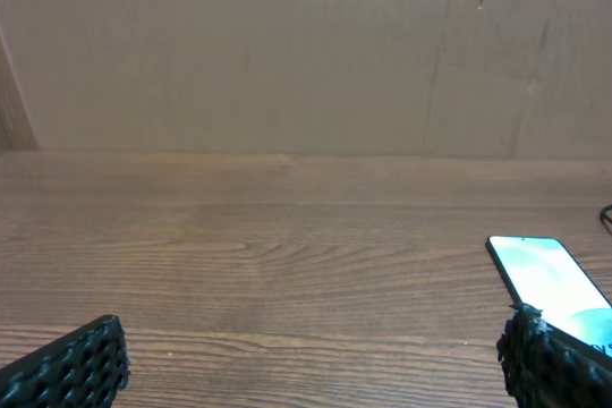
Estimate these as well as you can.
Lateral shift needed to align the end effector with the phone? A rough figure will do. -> 23 cm to the right.
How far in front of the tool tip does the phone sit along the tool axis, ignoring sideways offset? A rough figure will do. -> 20 cm.
